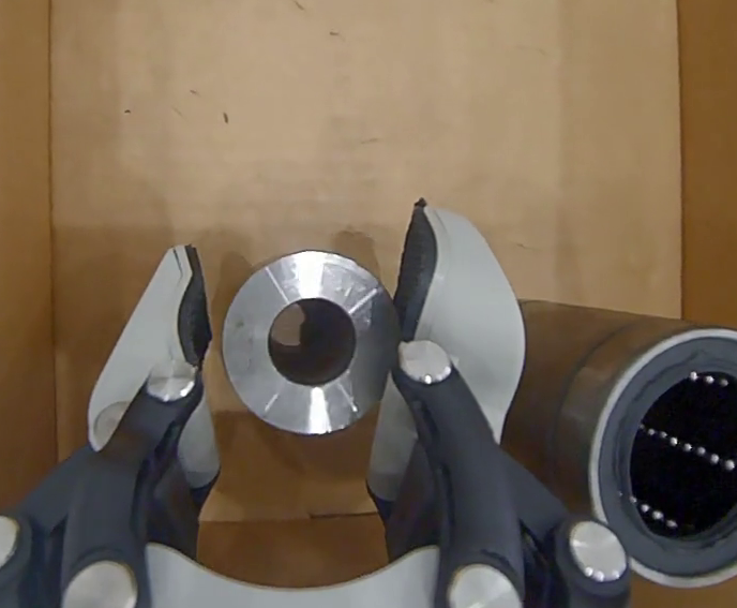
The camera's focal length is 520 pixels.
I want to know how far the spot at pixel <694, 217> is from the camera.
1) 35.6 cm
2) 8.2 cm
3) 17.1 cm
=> 3) 17.1 cm
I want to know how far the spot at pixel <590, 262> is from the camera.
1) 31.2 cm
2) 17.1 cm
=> 2) 17.1 cm
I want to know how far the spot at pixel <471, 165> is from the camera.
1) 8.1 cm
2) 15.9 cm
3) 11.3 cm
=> 2) 15.9 cm
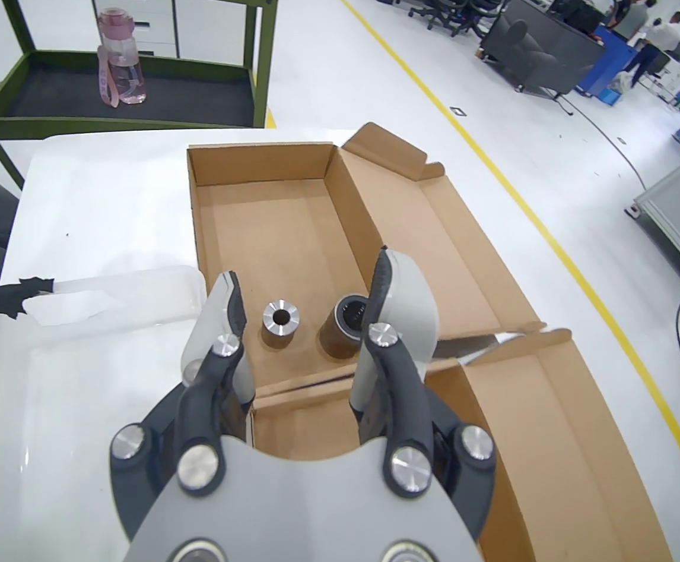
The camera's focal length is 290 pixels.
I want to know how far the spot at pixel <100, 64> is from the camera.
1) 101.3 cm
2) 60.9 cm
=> 2) 60.9 cm
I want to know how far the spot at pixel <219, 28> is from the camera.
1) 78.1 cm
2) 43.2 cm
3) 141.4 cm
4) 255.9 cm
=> 3) 141.4 cm
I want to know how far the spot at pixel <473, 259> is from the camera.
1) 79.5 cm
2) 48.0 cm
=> 2) 48.0 cm
